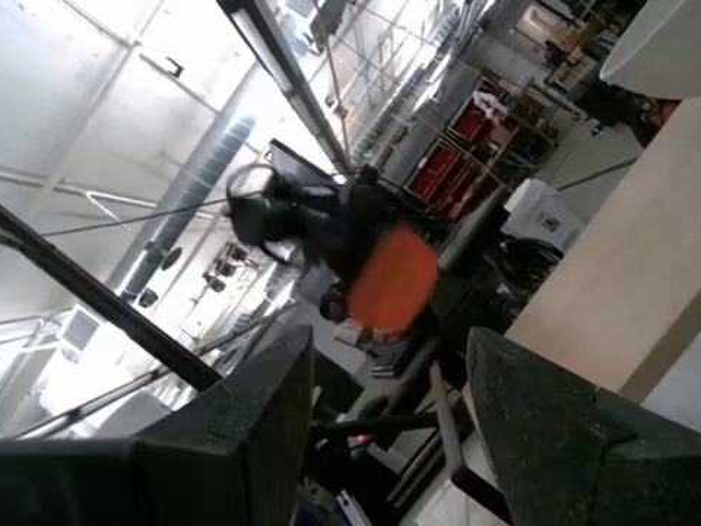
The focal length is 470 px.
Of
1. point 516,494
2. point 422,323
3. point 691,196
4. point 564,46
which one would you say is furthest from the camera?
point 564,46

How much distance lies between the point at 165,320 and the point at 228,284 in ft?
2.355

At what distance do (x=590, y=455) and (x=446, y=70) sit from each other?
5.328 meters

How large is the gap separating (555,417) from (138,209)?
14.175 ft

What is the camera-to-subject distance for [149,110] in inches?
135.25

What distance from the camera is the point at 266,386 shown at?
0.074 meters

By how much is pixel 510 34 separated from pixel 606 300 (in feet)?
17.622

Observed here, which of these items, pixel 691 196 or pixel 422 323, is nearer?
pixel 691 196

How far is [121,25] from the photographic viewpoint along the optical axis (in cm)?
285.0

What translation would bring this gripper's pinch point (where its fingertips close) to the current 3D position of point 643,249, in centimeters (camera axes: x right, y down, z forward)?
(17.3, -2.8, 18.5)

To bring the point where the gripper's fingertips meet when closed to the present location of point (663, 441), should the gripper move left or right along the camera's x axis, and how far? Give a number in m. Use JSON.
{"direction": "right", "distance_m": 0.029}

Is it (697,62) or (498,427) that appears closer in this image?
(498,427)

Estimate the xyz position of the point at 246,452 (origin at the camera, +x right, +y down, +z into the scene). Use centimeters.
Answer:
(-1.3, 2.3, 5.8)

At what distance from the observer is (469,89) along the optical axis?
16.162ft

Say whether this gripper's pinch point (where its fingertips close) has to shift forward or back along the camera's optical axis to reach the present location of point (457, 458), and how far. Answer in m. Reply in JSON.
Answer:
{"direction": "forward", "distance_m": 0.133}

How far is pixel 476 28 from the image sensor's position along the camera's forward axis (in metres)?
4.864

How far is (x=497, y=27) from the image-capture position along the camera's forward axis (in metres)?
4.867

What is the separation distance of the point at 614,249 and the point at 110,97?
3433mm

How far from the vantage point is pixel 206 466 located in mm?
47

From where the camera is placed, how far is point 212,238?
492.8 cm

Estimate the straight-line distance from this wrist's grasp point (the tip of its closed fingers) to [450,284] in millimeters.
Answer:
689

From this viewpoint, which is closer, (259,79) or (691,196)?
(691,196)

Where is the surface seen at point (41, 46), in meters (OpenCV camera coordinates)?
(-1.661, -1.166, 2.506)

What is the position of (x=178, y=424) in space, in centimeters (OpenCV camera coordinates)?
(-2.3, 2.1, 6.2)

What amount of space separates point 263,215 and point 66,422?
13.200 feet

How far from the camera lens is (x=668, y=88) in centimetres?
30.3

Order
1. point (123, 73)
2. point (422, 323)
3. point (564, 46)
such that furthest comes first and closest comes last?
point (564, 46) → point (123, 73) → point (422, 323)
